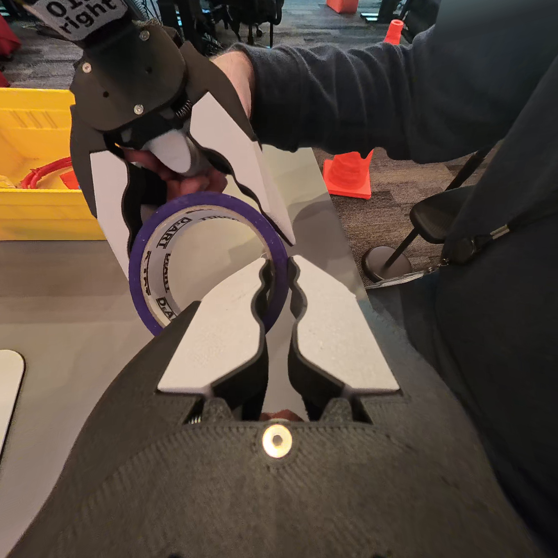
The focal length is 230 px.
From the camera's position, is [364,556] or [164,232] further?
[164,232]

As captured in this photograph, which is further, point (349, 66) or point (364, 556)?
point (349, 66)

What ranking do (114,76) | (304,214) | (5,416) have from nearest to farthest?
(114,76), (5,416), (304,214)

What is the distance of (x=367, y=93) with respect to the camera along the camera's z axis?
0.26 metres

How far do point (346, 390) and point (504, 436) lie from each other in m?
0.28

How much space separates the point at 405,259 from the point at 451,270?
0.99 m

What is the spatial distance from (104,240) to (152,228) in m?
0.28

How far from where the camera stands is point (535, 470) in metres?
0.20

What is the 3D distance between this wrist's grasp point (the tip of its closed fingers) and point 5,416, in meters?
0.32

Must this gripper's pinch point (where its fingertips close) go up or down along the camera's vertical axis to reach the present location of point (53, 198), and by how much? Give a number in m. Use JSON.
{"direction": "up", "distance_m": 0.079}

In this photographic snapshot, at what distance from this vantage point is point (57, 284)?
1.008ft

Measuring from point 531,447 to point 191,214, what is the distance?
33.7cm

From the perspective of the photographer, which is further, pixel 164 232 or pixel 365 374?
pixel 164 232

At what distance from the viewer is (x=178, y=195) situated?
0.19 m

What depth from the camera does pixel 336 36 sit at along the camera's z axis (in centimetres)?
270.1

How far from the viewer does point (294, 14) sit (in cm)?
299.4

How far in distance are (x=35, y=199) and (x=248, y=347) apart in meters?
0.34

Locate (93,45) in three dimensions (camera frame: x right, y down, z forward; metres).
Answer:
(-0.111, -0.140, 0.140)

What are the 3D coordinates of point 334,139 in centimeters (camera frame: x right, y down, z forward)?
(6.8, -17.2, 28.8)

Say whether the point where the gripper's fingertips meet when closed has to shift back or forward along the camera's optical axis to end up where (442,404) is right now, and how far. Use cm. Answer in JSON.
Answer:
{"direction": "back", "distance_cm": 8.3}

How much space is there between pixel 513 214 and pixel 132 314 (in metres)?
0.42

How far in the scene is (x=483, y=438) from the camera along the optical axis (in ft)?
0.79

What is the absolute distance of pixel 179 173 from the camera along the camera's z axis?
0.627 ft

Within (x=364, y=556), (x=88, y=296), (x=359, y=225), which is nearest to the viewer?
(x=364, y=556)

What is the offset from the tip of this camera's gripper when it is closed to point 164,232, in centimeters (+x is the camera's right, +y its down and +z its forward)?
(-7.0, -1.8, 0.0)

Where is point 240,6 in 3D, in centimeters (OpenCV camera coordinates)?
(-26.7, -187.6, 161.4)

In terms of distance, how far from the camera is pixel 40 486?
21.2cm
